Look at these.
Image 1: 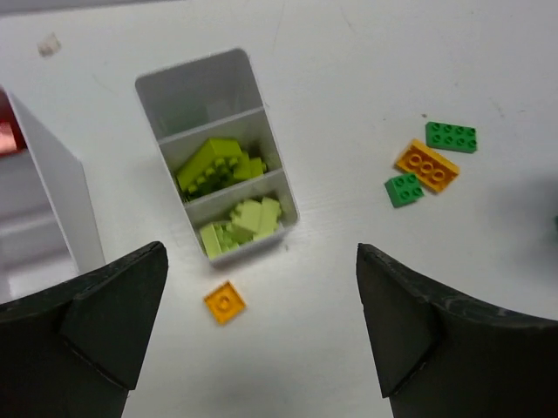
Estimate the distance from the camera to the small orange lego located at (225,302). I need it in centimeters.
Roughly 34.0 centimeters from the viewpoint.
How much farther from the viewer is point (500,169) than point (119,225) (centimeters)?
7.0 centimeters farther.
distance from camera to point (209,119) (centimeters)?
Roughly 35.5 centimeters from the viewpoint.
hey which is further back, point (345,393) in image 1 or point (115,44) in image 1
Looks like point (115,44) in image 1.
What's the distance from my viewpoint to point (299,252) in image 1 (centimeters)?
I'd estimate 37.7 centimeters.
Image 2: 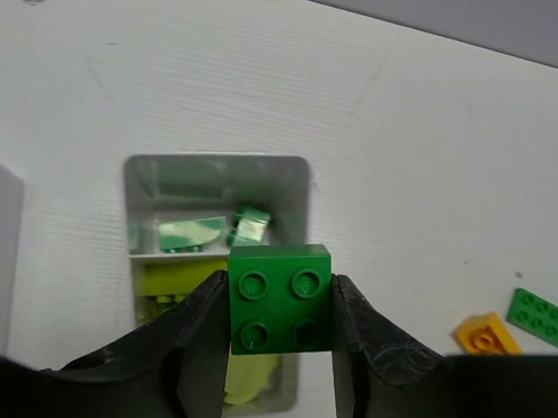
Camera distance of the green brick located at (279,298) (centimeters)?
Approximately 13.6 centimeters.
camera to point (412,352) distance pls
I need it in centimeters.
Around 7.9 centimeters.
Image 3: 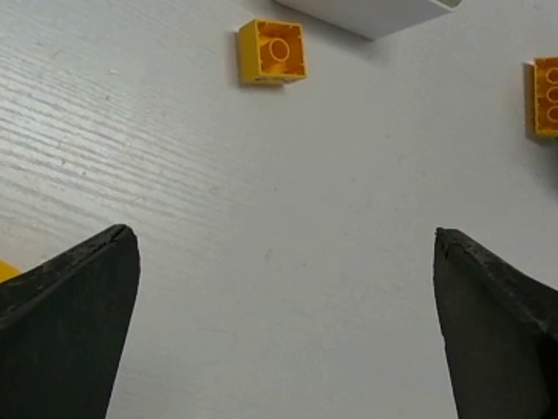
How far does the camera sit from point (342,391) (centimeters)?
About 37.4 centimeters from the camera.
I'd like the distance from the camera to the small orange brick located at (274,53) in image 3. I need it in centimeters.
34.4 centimeters, roughly.
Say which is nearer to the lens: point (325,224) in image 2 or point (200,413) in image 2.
point (200,413) in image 2
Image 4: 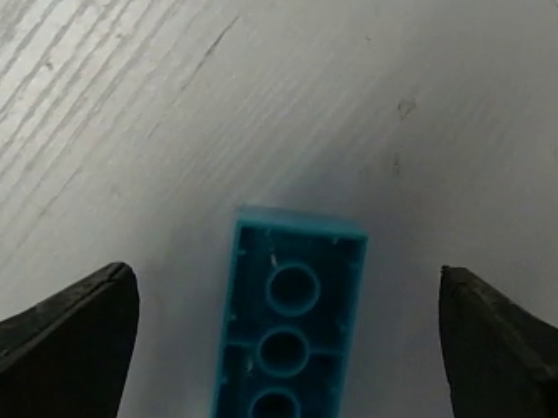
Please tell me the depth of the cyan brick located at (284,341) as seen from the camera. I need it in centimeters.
Close to 16.2 centimeters.
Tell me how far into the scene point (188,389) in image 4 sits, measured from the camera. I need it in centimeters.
Roughly 18.2 centimeters from the viewpoint.
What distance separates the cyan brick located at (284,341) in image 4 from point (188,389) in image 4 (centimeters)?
Straight line: 3.7 centimeters.
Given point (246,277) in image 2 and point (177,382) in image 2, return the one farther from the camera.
Looks like point (246,277) in image 2.
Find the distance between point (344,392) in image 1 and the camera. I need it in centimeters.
Close to 34.7 centimeters.
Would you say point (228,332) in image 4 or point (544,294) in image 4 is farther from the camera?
Point (544,294) in image 4 lies farther out.
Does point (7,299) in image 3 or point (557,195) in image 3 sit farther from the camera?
Point (557,195) in image 3.
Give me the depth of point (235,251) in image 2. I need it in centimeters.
14.2 centimeters.
